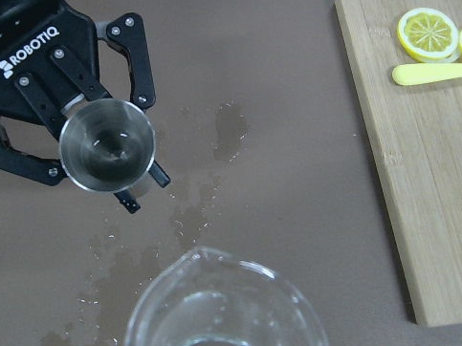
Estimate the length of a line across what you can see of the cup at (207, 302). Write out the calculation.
Physical size ~ 14.8 cm
Edge pixels: (138, 302), (307, 302)
Size in pixels = 307 - 138 = 169 px
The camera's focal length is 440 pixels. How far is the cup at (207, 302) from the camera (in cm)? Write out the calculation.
Depth = focal length * physical size / size in pixels = 440 * 14.8 / 169 = 38.5 cm
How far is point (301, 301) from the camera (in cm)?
38.7
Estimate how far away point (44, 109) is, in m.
0.257
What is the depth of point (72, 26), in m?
0.266
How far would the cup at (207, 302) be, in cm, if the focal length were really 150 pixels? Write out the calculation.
Depth = focal length * physical size / size in pixels = 150 * 14.8 / 169 = 13.1 cm
